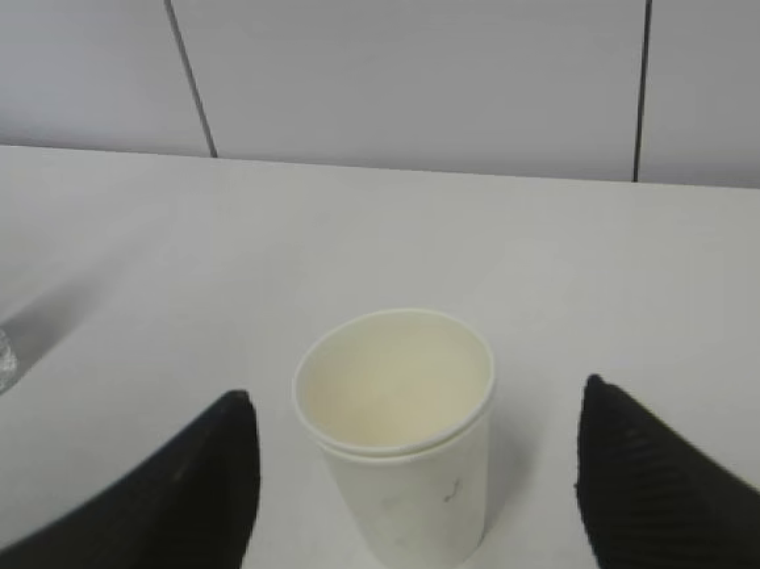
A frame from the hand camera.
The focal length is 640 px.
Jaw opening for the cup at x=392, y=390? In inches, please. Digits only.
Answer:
2.5
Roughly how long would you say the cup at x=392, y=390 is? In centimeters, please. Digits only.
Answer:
10.4
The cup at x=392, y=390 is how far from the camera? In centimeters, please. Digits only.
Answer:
26.9
